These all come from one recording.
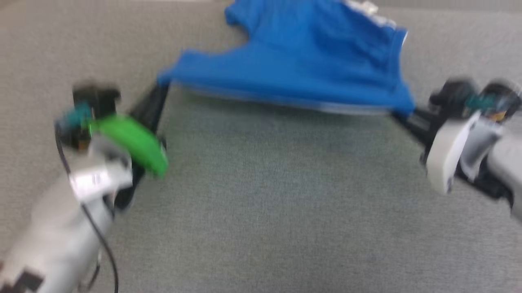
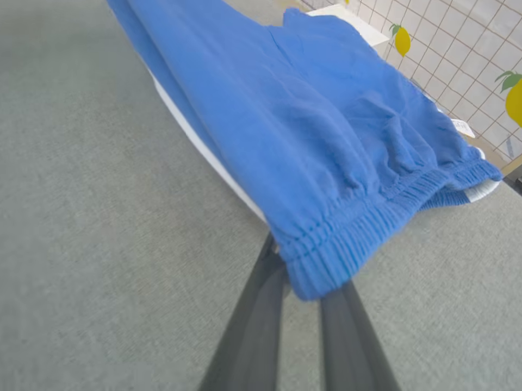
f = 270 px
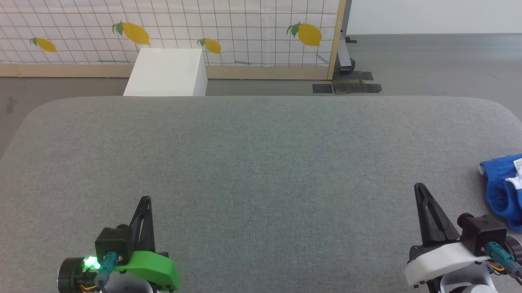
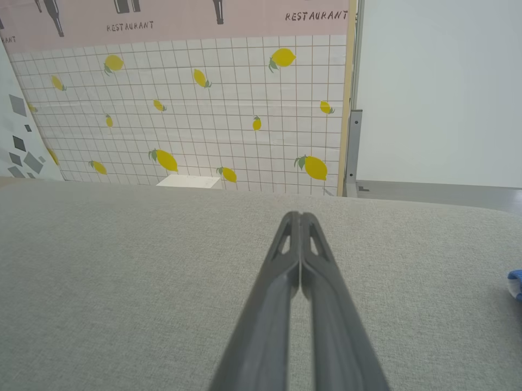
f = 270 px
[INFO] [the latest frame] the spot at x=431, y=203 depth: 42 cm.
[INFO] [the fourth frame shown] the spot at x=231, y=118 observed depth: 96 cm.
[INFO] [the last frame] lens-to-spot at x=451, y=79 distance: 84 cm.
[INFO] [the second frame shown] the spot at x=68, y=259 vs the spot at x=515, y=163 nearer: The spot at x=68, y=259.
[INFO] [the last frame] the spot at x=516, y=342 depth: 20 cm.
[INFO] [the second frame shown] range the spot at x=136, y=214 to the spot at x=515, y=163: 81 cm.
